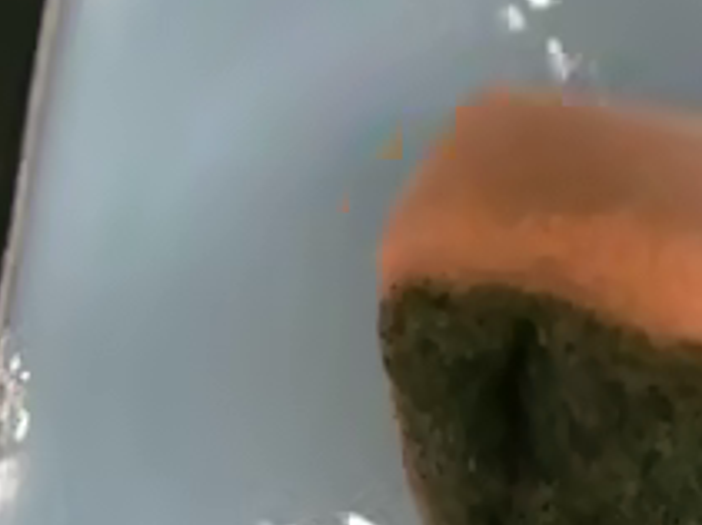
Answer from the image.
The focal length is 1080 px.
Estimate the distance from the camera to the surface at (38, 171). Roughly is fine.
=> 8in
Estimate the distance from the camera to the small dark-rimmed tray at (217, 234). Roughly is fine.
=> 8in
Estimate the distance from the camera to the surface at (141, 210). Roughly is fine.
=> 8in
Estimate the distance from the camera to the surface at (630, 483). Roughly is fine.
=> 3in
